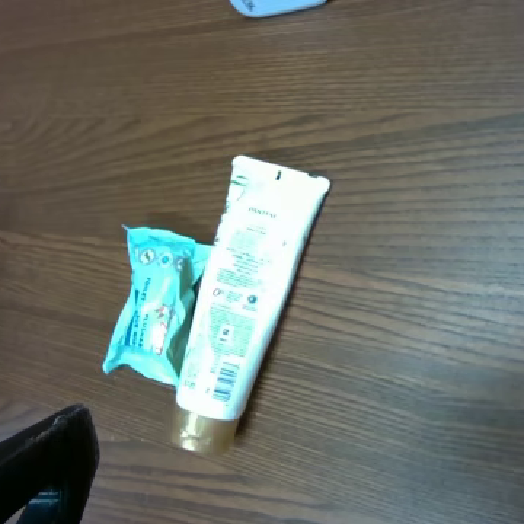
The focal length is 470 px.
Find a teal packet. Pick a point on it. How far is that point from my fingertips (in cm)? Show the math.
Where the fingertips would meet: at (322, 433), depth ≈ 9.5 cm
Teal packet: at (168, 255), depth ≈ 37.4 cm
Ahead = object depth − fingertip depth = 37.4 − 9.5 = 27.9 cm
Right of the fingertips ≈ -12.3 cm
Down from the fingertips ≈ -3.8 cm
Straight-line distance = √(ahead² + right² + down²) = √(27.9² + (-12.3)² + (-3.8)²) = 30.7 cm
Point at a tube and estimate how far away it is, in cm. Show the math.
Pixel: (277, 194)
Edge pixels: (207, 453), (283, 167)
Span in the image = √((283 − 207)² + (453 − 167)²) = 296 px
True span ≈ 21.3 cm
Distance = focal length × true span / span in the image = 470 × 21.3 / 296 = 33.8 cm
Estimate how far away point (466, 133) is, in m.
0.329
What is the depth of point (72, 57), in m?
0.496
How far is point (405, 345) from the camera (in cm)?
32.3
